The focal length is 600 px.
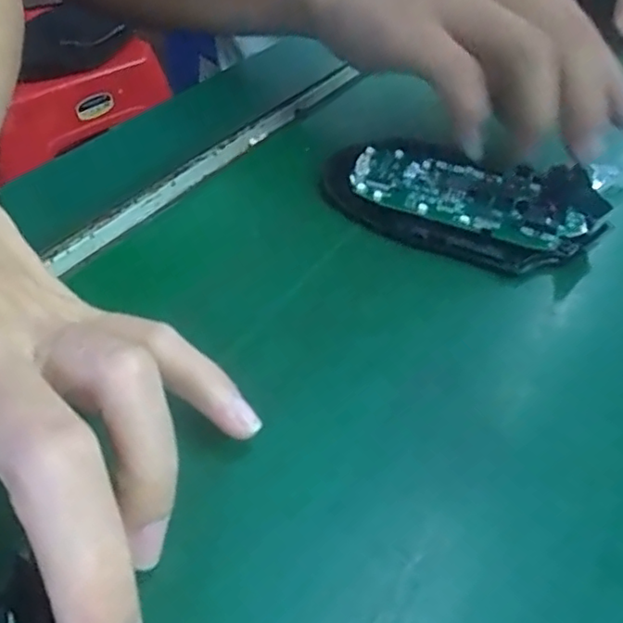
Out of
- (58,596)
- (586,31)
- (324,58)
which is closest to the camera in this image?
(58,596)

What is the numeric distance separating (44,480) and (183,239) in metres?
0.315

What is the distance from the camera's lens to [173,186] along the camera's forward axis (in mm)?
256

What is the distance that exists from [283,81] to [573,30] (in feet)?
0.515

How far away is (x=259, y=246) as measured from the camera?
0.373m

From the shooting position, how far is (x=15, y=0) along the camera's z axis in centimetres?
29.5

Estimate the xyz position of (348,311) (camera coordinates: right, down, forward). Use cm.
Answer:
(2.0, 0.0, 33.1)

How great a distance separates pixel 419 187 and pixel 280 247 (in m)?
0.123

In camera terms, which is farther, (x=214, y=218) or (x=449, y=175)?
(x=214, y=218)

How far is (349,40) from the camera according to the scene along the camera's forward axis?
11.30 inches

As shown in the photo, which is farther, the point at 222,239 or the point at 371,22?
the point at 222,239

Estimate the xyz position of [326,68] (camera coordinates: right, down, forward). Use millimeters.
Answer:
(8, -123, 301)

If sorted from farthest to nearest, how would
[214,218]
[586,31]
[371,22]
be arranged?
[214,218] > [371,22] > [586,31]

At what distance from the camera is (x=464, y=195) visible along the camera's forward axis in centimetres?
25.0

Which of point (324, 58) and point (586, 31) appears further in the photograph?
point (324, 58)

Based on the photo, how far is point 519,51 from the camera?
21.6 cm

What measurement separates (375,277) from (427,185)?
0.178 feet

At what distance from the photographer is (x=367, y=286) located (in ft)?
0.984

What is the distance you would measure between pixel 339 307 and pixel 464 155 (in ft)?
0.370

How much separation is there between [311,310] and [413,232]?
121mm

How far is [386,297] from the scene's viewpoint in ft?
0.975

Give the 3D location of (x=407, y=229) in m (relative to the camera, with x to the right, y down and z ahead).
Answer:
(0.039, -0.033, 0.244)

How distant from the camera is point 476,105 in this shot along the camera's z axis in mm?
230
